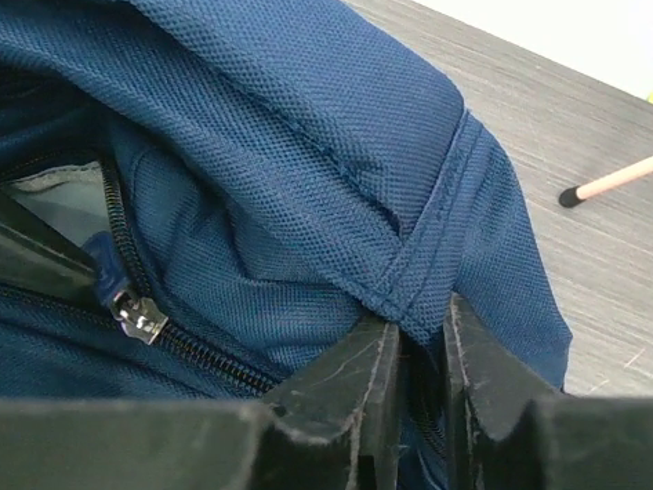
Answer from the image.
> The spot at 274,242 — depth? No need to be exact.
135 mm
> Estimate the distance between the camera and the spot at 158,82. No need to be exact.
118 mm
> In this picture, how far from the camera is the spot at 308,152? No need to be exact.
114 mm
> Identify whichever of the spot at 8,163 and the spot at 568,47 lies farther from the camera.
the spot at 568,47
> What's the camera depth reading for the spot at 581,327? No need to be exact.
547 mm
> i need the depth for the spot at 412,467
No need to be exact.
125 mm
